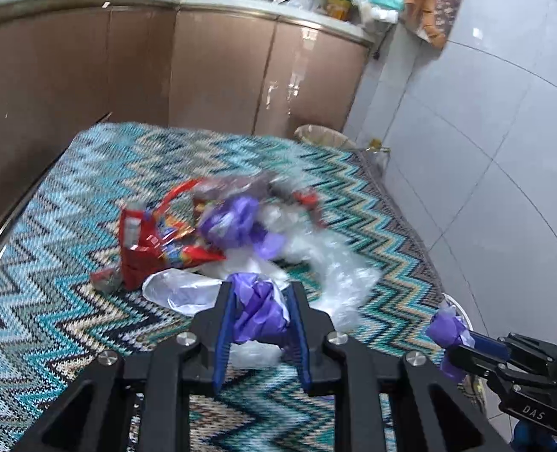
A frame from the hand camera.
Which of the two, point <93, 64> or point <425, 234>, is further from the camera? point <425, 234>
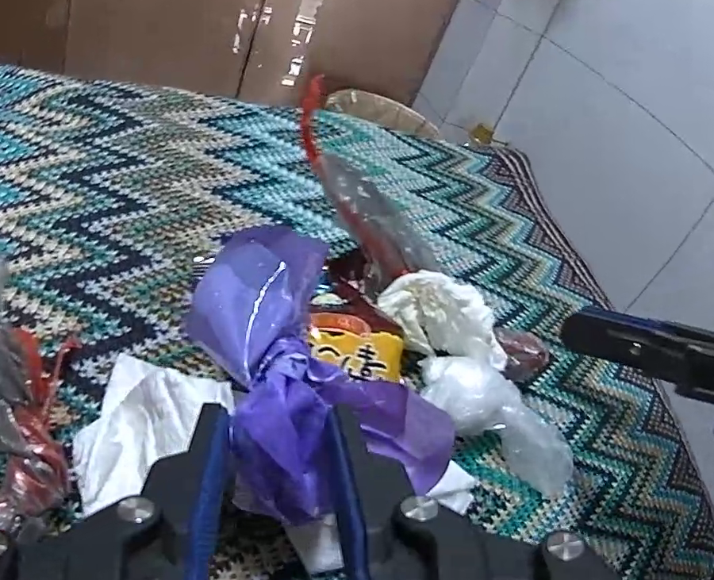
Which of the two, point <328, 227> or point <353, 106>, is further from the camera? point <353, 106>
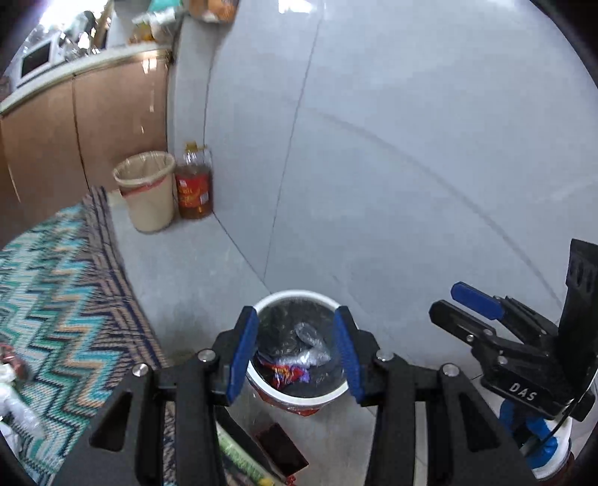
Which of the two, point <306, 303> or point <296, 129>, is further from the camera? point <306, 303>
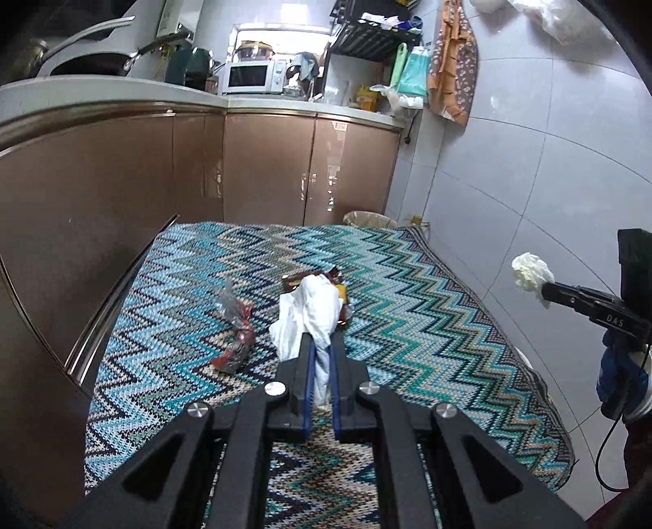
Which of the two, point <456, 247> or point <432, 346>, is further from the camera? point <456, 247>
